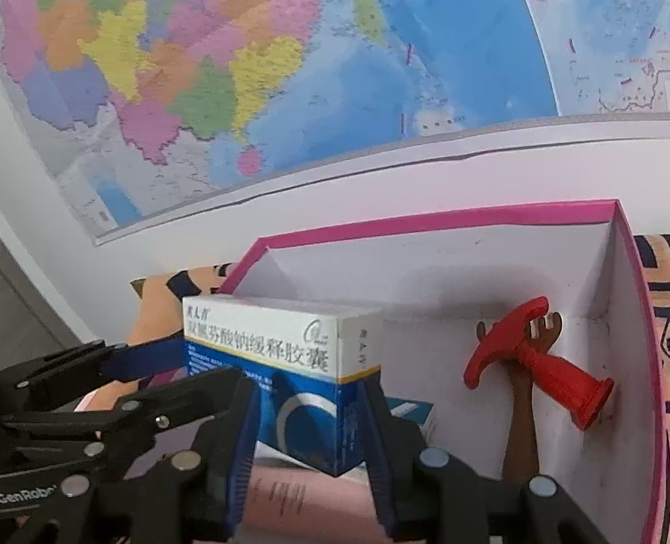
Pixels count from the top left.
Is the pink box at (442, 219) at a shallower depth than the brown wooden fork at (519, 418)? No.
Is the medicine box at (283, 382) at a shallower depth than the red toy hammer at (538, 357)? Yes.
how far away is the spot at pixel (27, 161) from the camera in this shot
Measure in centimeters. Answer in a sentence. The distance between the lens and the spot at pixel (27, 161) is 58.5 cm.
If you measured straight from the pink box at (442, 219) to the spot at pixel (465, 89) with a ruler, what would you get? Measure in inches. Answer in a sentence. The 3D distance between the pink box at (442, 219) and the spot at pixel (465, 89) comes to 3.7 in.
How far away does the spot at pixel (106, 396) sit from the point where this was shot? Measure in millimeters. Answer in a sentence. The depth of the spot at pixel (106, 396) is 436 mm.
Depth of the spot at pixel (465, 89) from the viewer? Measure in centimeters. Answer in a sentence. The z-distance from the camera to the spot at pixel (465, 89) is 22.4 cm.
